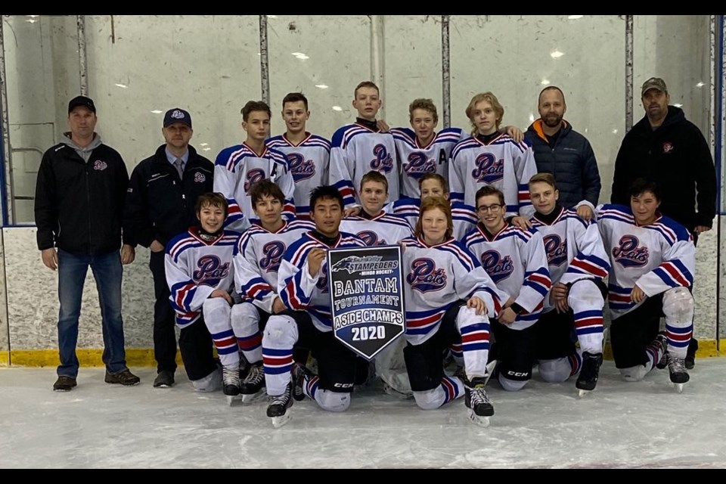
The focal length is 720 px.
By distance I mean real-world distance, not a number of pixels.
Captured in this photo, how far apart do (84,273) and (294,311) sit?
1372 millimetres

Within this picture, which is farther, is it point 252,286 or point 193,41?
point 193,41

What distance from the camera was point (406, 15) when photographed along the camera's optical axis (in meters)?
4.71

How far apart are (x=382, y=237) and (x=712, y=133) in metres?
2.34

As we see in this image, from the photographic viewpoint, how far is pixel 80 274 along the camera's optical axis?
3863 mm

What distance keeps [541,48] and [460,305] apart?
2213mm

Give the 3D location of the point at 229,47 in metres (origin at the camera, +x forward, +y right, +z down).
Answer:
(4.77, -0.89, -1.30)

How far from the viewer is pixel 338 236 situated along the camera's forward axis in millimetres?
3287

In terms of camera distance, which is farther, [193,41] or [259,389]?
[193,41]

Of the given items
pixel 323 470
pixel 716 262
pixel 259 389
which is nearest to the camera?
pixel 323 470

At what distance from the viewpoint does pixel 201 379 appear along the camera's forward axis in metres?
3.65

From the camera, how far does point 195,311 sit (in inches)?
141

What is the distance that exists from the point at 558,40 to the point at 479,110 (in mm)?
1247

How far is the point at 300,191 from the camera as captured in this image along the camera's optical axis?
405 cm

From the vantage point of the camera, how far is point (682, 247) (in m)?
3.56

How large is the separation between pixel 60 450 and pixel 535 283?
220cm

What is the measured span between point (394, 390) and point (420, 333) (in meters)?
0.39

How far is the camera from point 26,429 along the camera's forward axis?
3.06 m

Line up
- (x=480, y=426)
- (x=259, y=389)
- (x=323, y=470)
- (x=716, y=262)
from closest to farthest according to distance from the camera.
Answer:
(x=323, y=470), (x=480, y=426), (x=259, y=389), (x=716, y=262)

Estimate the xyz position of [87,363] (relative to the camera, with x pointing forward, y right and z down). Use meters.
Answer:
(4.36, -1.68, 0.74)

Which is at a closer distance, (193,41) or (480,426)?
(480,426)

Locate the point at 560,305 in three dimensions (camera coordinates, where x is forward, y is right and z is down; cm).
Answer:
(356, 98, 32)

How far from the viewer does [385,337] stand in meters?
3.09
